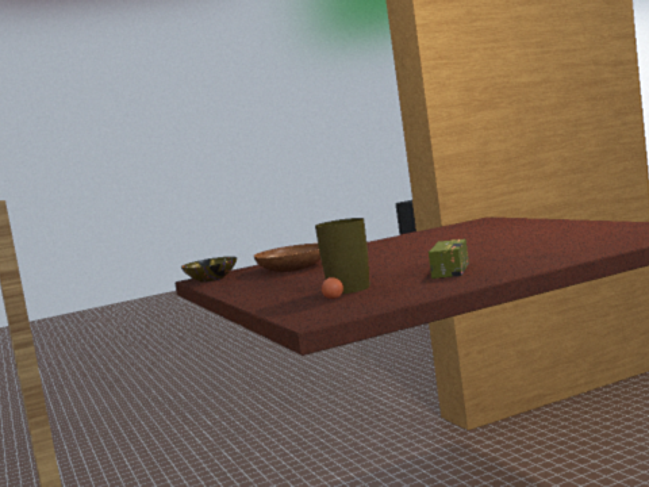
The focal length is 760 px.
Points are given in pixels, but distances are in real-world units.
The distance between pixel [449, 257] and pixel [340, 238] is 171 mm.
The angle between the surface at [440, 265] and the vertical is 0 degrees.
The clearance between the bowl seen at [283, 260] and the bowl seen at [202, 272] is 36 mm.
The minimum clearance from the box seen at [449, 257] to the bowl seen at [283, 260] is 258 mm.
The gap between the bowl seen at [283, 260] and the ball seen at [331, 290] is 272 mm.
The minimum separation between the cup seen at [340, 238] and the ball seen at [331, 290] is 14 mm.
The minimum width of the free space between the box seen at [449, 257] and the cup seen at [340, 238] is 92 mm.
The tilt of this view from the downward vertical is 83 degrees.
